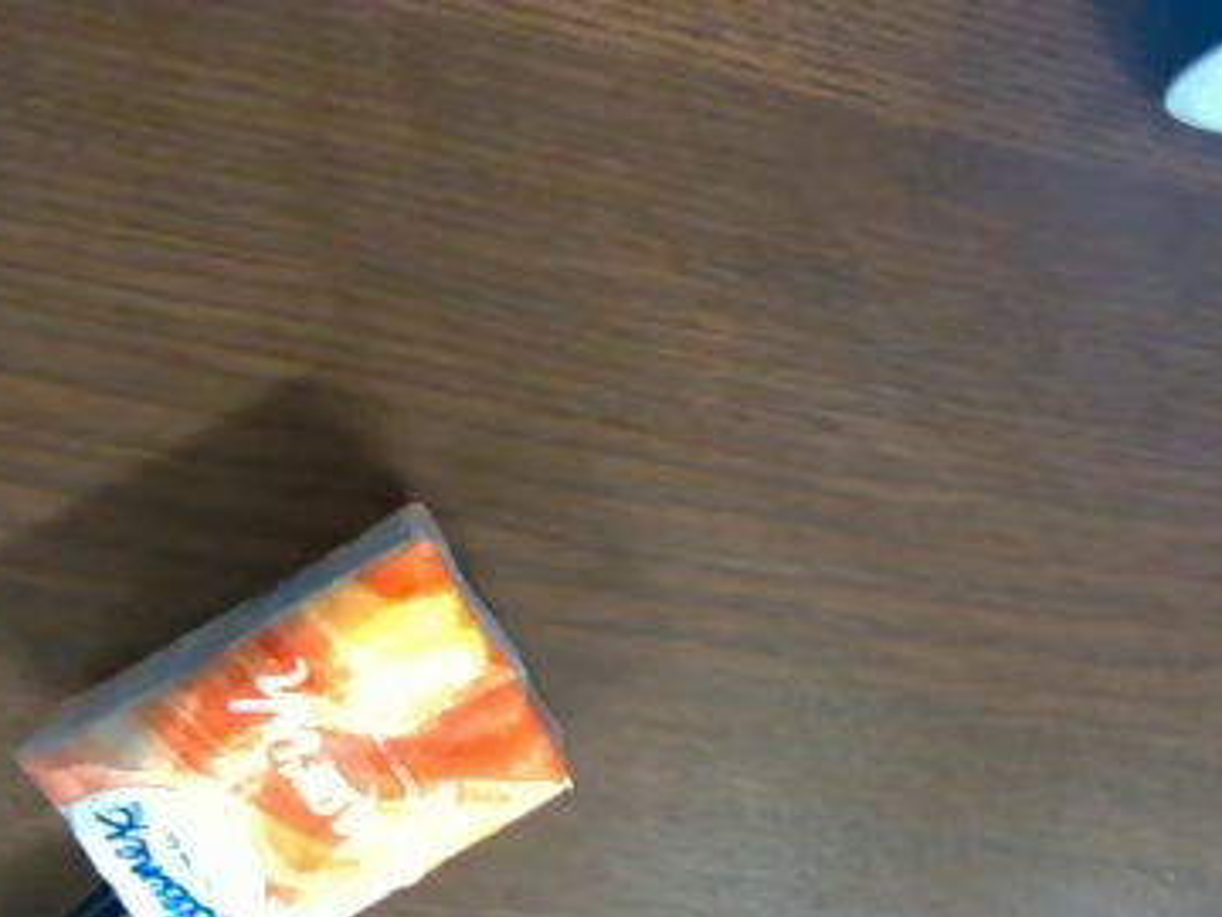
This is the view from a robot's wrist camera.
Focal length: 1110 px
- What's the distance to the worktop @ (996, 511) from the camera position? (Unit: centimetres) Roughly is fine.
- 21 centimetres.
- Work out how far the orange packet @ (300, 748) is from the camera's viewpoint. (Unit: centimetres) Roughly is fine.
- 17 centimetres.
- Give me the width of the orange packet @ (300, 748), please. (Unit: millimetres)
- 53 millimetres.
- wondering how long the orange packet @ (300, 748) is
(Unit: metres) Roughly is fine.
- 0.07 metres.
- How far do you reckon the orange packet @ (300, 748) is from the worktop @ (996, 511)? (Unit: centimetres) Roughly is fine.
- 14 centimetres.
